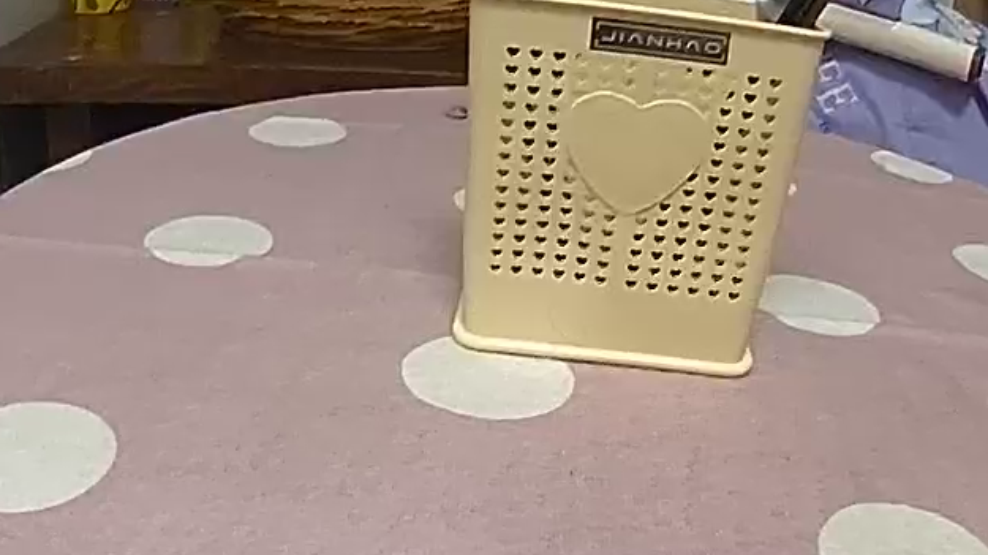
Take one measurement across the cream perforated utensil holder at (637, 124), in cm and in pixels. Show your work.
Real span ≈ 13.1 cm
Edge pixels: (470, 157), (788, 190)
Apparent span = √((788 - 470)² + (190 - 157)²) = 320 px
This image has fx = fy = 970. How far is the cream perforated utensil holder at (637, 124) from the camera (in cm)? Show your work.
Depth = focal length × real span / apparent span = 970 × 13.1 / 320 = 39.7 cm
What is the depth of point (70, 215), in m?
0.532
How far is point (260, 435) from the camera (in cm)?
35.6
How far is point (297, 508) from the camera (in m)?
0.321
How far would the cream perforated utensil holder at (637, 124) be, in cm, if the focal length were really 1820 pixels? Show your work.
Depth = focal length × real span / apparent span = 1820 × 13.1 / 320 = 74.5 cm
